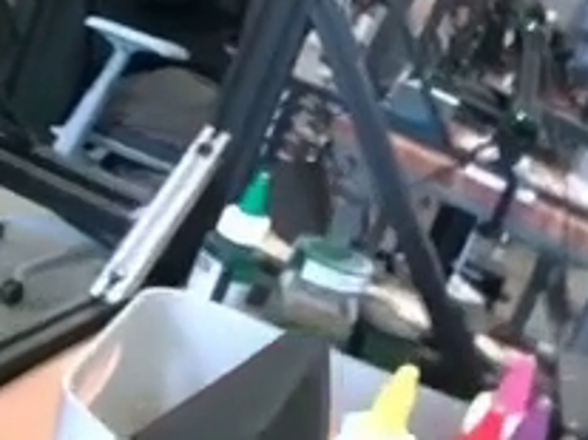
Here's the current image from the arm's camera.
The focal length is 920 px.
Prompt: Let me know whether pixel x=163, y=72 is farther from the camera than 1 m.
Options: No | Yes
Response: Yes

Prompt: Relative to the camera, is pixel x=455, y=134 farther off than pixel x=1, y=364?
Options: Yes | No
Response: Yes

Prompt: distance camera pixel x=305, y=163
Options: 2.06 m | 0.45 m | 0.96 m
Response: 2.06 m

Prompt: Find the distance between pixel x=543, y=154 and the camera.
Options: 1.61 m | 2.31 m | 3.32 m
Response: 2.31 m

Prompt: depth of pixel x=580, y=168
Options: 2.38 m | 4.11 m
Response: 2.38 m

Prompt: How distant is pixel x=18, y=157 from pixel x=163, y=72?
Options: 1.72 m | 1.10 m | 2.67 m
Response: 1.72 m

